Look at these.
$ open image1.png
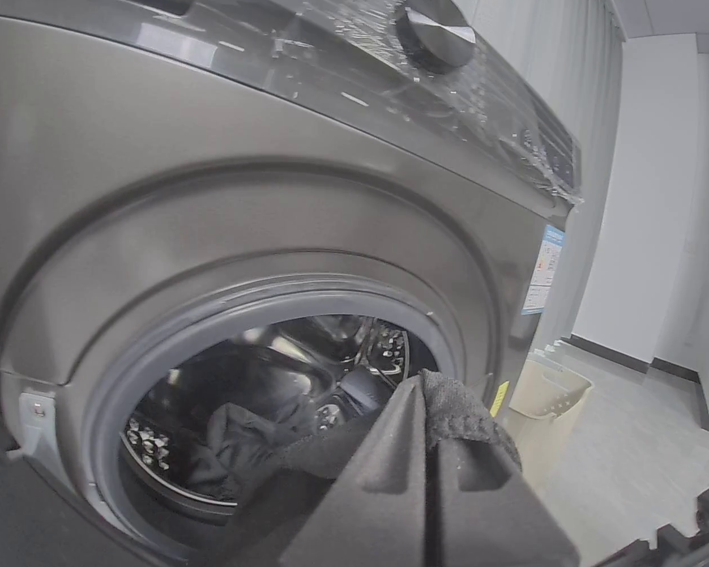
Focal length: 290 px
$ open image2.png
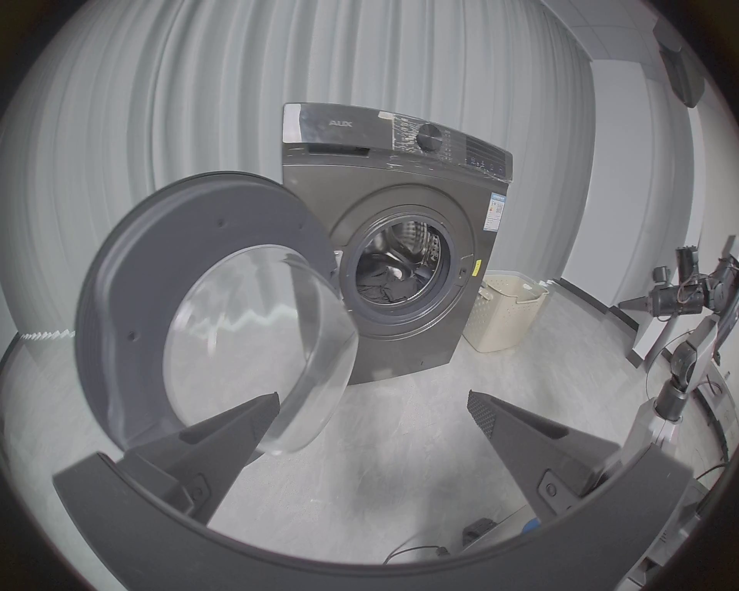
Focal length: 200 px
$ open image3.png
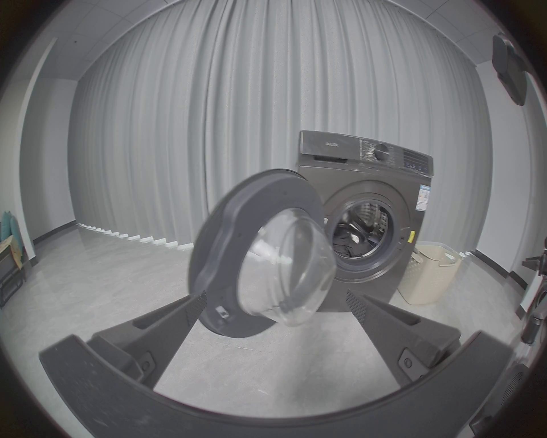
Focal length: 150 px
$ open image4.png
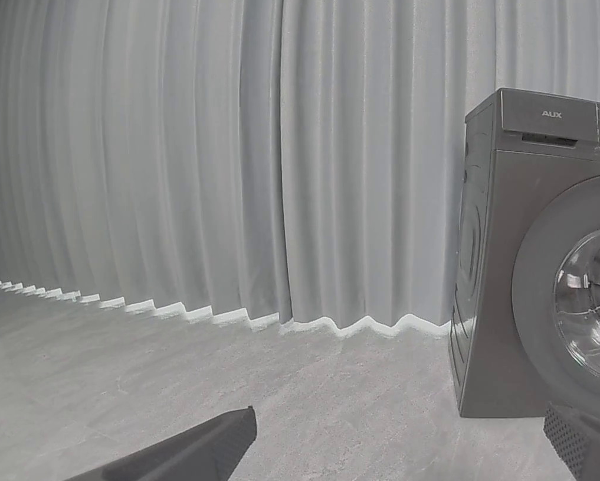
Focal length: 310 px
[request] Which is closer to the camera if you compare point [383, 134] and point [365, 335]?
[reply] point [383, 134]
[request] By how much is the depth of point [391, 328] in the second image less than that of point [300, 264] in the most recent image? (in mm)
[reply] 614 mm
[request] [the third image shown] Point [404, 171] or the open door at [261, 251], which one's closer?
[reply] the open door at [261, 251]
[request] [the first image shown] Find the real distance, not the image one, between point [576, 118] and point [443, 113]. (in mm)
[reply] ~1754 mm
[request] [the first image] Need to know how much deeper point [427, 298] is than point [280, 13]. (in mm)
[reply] ~128 mm
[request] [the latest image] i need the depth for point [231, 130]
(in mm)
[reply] ~1169 mm
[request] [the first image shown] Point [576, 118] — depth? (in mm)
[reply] ~1173 mm
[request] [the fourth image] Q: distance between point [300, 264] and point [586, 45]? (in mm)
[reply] ~1396 mm
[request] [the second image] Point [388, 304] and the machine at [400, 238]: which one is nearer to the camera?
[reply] point [388, 304]
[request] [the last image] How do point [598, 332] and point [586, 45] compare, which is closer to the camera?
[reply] point [598, 332]
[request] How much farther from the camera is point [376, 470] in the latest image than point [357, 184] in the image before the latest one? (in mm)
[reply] 113 mm
